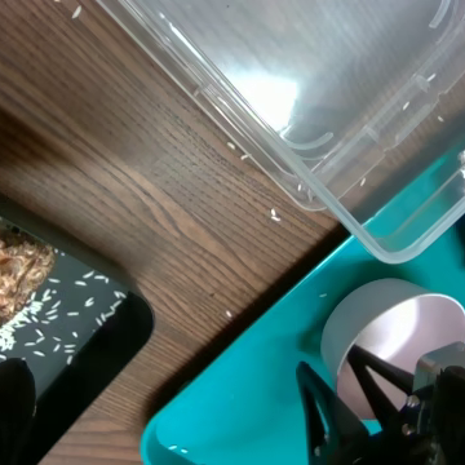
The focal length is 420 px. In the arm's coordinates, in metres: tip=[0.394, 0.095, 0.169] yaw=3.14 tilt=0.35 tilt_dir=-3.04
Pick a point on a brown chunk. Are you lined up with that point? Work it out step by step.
Brown chunk: at (3, 273)
Spot straight below the gripper: (133, 176)
Error right in the image: about -0.074 m
Error up in the image: about -0.038 m
Image right, in the arm's axes = (cos(yaw), sin(yaw)) = (cos(3.14), sin(3.14)) = (-1.000, 0.002)
Image up, in the arm's axes = (-sin(yaw), cos(yaw)) = (-0.002, -1.000)
Move = error right * image right + error up * image up = -0.074 * (-1.000, 0.002) + (-0.038) * (-0.002, -1.000) = (0.074, 0.038) m
Goal = tip + move = (0.394, 0.095) + (0.074, 0.038) = (0.468, 0.133) m
Distance to move = sqrt(0.074^2 + 0.038^2) = 0.083 m
Lined up (within 0.02 m)? 0.083 >= 0.02, so no
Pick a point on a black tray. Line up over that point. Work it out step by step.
Black tray: at (71, 385)
Spot straight below the gripper: (133, 176)
Error right in the image: about -0.054 m
Error up in the image: about -0.134 m
Image right, in the arm's axes = (cos(yaw), sin(yaw)) = (cos(3.14), sin(3.14)) = (-1.000, 0.002)
Image up, in the arm's axes = (-sin(yaw), cos(yaw)) = (-0.002, -1.000)
Move = error right * image right + error up * image up = -0.054 * (-1.000, 0.002) + (-0.134) * (-0.002, -1.000) = (0.054, 0.134) m
Goal = tip + move = (0.394, 0.095) + (0.054, 0.134) = (0.448, 0.229) m
Distance to move = sqrt(0.054^2 + 0.134^2) = 0.144 m
Lined up before the move (within 0.02 m)? 0.144 >= 0.02, so no
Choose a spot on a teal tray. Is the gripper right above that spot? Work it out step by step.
Teal tray: at (231, 421)
Spot straight below the gripper: (133, 176)
Error right in the image: about 0.062 m
Error up in the image: about -0.221 m
Image right, in the arm's axes = (cos(yaw), sin(yaw)) = (cos(3.14), sin(3.14)) = (-1.000, 0.002)
Image up, in the arm's axes = (-sin(yaw), cos(yaw)) = (-0.002, -1.000)
Move = error right * image right + error up * image up = 0.062 * (-1.000, 0.002) + (-0.221) * (-0.002, -1.000) = (-0.062, 0.221) m
Goal = tip + move = (0.394, 0.095) + (-0.062, 0.221) = (0.332, 0.316) m
Distance to move = sqrt((-0.062)^2 + 0.221^2) = 0.230 m
Lined up (within 0.02 m)? 0.230 >= 0.02, so no
